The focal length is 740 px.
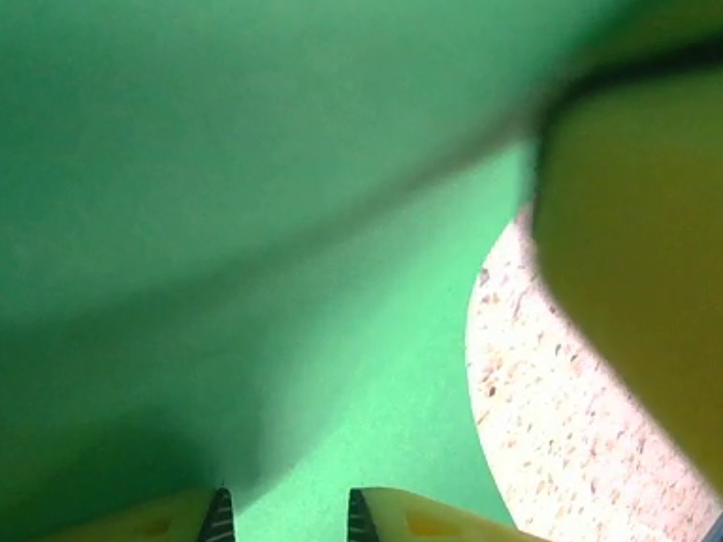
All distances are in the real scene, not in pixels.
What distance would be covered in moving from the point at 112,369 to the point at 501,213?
0.226 feet

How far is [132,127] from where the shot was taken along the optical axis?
6.4cm

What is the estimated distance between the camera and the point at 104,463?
76 mm

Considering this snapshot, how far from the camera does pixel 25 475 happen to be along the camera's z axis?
6.9cm

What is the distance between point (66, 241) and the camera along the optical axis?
0.06 m

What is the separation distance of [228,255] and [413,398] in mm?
49

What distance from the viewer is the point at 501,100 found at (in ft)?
0.35

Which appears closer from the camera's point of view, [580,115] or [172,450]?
[580,115]

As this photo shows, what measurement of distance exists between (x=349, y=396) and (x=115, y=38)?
0.196 ft

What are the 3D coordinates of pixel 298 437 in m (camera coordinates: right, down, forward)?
(-0.009, 0.022, 0.098)

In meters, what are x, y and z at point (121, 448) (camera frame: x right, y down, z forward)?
(-0.026, 0.019, 0.076)

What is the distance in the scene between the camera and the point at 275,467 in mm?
97

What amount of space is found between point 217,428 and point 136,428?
0.01 meters

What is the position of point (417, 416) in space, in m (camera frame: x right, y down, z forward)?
(0.008, 0.023, 0.118)

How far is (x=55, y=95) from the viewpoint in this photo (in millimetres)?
58

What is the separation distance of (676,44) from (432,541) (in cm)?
5.0

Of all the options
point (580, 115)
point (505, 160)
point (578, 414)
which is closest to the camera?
point (580, 115)

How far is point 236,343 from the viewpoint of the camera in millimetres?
83

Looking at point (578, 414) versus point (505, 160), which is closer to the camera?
point (505, 160)

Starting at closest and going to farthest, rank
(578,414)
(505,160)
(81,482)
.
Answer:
(81,482), (505,160), (578,414)

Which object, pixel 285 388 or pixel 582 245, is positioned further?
pixel 285 388

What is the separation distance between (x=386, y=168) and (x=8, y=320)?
0.05 metres

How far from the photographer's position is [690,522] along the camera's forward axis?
281 millimetres
